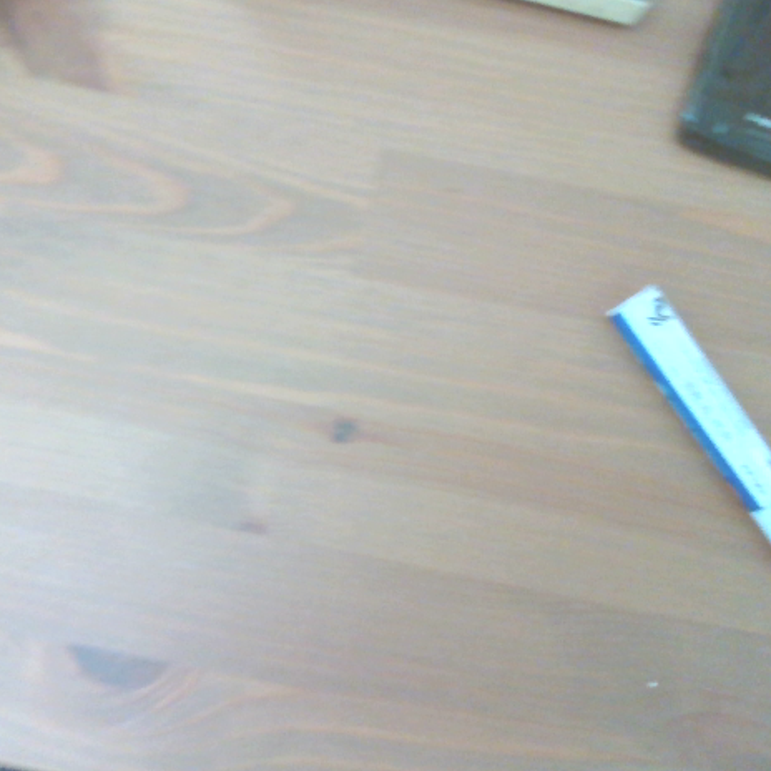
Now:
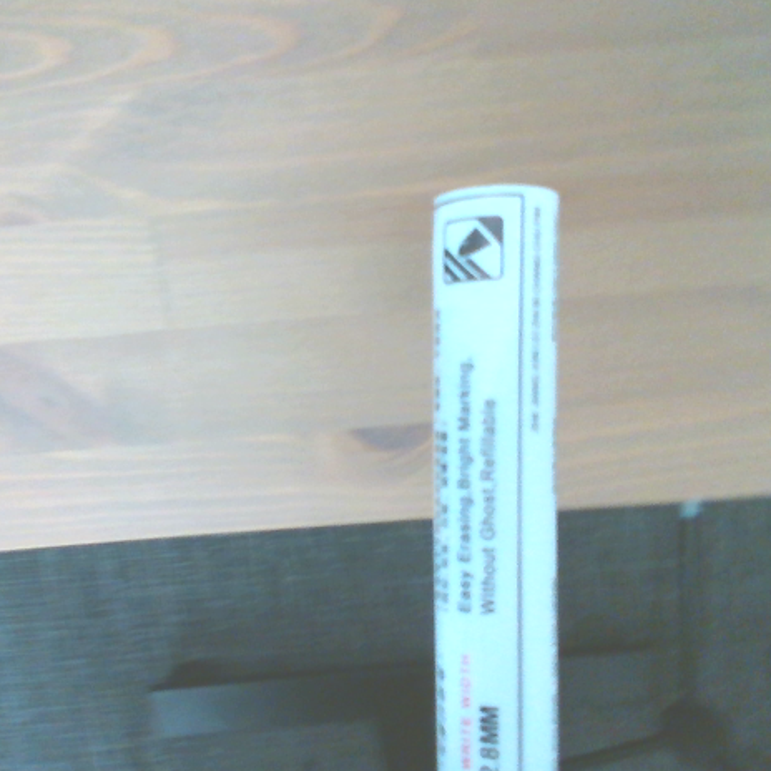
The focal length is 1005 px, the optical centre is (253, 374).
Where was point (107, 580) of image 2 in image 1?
out of view
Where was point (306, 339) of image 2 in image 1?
[70, 519]
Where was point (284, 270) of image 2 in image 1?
[69, 435]
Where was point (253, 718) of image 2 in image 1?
out of view
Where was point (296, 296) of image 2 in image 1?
[73, 468]
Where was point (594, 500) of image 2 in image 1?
out of view
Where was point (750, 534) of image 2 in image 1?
out of view
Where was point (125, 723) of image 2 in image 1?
out of view
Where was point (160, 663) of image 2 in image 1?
out of view
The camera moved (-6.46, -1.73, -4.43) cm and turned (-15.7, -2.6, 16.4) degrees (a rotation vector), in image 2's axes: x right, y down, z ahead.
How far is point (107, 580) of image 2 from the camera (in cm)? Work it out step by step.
In image 1: out of view, so can't triangulate
Depth by eye ≈ 124.3 cm
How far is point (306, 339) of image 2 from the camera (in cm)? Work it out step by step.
In image 1: (70, 519)
Lens distortion: small
With the camera's turn undone = (70, 519) rotated by (15.7, 2.6, -16.4) degrees = (126, 284)
Parallax in x = 126 - 306 = -180 px
Pixels from centre = 126 - 253 = -127 px
Depth = (focal length * move right - pixels from centre * move ahead) / parallax = (1005 * (-6.46) - (-127) * (-4.43)) / (-180) = (-6492.3 - 562.61) / (-180) = -7054.91 / (-180) = 39.2 cm
